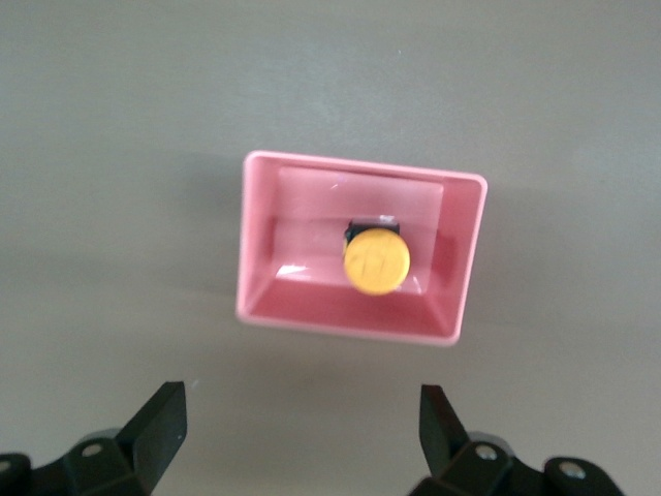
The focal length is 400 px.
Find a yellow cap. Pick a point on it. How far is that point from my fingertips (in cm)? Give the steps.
Where the fingertips would meet: at (306, 395), depth ≈ 16.4 cm
Yellow cap: at (377, 258), depth ≈ 23.9 cm
Forward = object depth − fingertip depth = 23.9 − 16.4 = 7.5 cm
Right of the fingertips ≈ 3.7 cm
Down from the fingertips ≈ -5.4 cm
Distance = √(forward² + right² + down²) = √(7.5² + 3.7² + (-5.4)²) = 10.0 cm
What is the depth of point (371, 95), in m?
0.296
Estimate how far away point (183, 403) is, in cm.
15.0
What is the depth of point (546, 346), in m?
0.337
